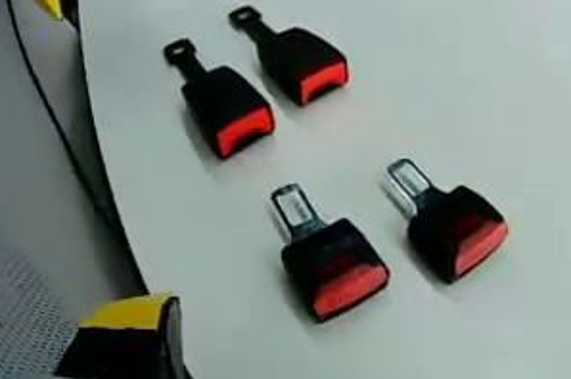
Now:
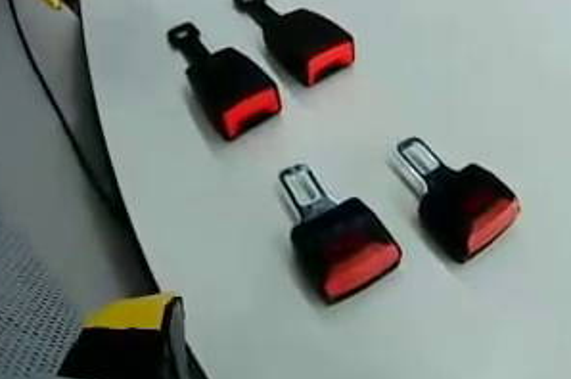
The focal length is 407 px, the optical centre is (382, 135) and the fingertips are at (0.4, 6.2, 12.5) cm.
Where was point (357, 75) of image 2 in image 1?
[350, 95]
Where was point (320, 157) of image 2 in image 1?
[312, 178]
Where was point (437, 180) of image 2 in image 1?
[427, 202]
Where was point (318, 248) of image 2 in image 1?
[308, 268]
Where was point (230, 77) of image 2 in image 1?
[225, 96]
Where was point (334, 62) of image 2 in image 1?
[327, 82]
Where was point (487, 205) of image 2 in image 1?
[475, 227]
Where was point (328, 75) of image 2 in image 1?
[322, 95]
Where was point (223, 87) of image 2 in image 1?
[218, 105]
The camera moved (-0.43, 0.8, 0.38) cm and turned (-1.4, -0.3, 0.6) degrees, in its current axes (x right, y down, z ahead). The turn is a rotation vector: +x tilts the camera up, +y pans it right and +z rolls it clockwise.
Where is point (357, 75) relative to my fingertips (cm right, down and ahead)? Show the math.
Same point in image 1: (350, 95)
Lens distortion: small
With the camera's turn undone = (350, 95) rotated by (1.4, 0.3, -0.6) degrees = (352, 85)
Parallax in y = 85 - 75 = 10 px
Pixels from centre = 85 - 135 = -50 px
Depth = (focal length * move down - pixels from centre * move ahead) / parallax = (407 * 0.8 - (-50) * 0.38) / 10 = (325.6 - (-19)) / 10 = 344.6 / 10 = 34.5 cm
Right of the camera = (x - centre x) * depth / focal length = (357 - 382) * 34.5 / 407 = -2.1 cm
Down from the camera = (y - centre y) * depth / focal length = (75 - 135) * 34.5 / 407 = -5.1 cm
Offset = (right, down, depth) - fingertips = (-2.1, -5.1, 34.5) - (0.4, 6.2, 12.5) = (-2.5, -11.3, 22.0) cm
Between the fingers? no
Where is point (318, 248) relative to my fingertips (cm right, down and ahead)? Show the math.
Same point in image 1: (308, 268)
Lens distortion: too large to triangulate
Estimated depth ≈ 21.6 cm
Right of the camera ≈ -3.5 cm
Down from the camera ≈ 6.2 cm
Offset = (right, down, depth) - fingertips = (-3.5, 6.2, 21.6) - (0.4, 6.2, 12.5) = (-3.9, 0.0, 9.1) cm
Between the fingers? no
